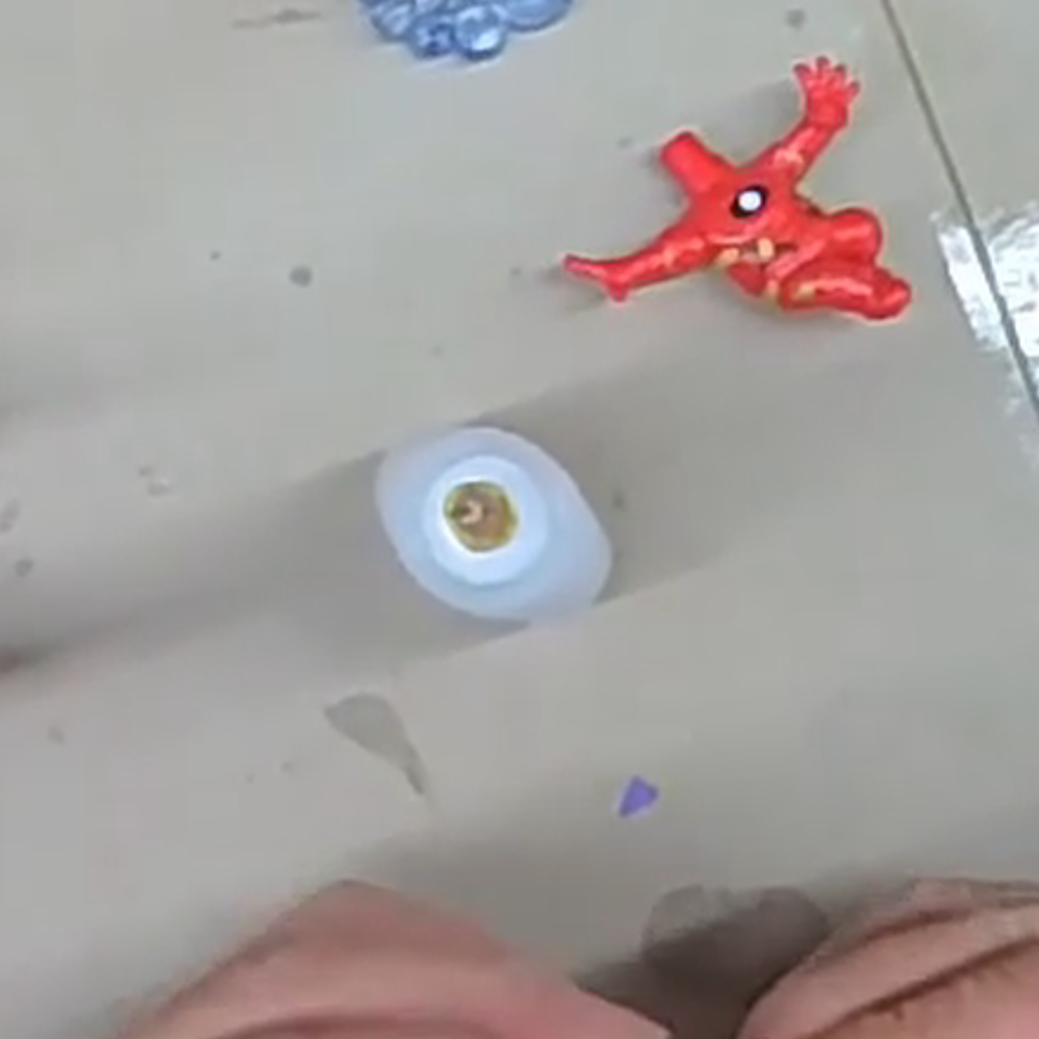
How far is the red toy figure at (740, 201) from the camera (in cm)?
28.8
